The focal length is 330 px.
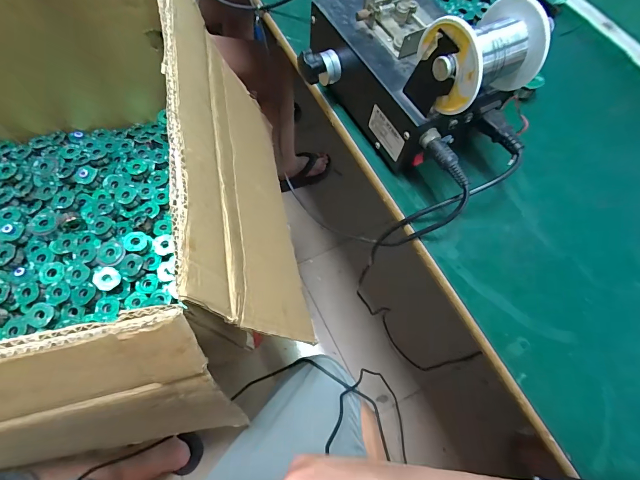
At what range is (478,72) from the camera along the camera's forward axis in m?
0.219

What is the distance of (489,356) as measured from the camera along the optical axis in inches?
10.96

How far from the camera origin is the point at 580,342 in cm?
27.8

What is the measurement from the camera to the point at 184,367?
26.1cm

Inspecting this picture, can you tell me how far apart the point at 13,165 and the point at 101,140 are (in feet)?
0.442

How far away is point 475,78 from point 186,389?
0.334m

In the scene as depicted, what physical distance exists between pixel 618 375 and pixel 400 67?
31.8 cm

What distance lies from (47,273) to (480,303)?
55.5 cm

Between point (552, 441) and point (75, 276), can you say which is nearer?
point (552, 441)

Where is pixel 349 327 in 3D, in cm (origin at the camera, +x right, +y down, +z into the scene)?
(9.1, 27.1, 102.9)

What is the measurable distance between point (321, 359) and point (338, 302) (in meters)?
0.476

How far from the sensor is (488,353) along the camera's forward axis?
0.279 metres

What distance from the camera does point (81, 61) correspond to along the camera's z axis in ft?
1.741

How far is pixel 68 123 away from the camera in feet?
2.020

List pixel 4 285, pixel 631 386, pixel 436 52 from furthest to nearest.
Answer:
pixel 4 285
pixel 631 386
pixel 436 52

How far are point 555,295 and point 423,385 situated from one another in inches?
29.65

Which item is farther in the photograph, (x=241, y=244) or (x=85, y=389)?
(x=241, y=244)

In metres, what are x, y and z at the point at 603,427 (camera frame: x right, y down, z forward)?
(0.219, 0.145, 0.255)

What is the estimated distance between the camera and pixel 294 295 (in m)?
0.455

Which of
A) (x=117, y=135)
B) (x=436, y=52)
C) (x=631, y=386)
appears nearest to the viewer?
(x=436, y=52)

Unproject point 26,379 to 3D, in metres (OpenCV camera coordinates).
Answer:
(-0.209, 0.099, 0.237)

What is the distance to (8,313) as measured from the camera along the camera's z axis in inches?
18.10

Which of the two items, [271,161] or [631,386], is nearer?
[631,386]
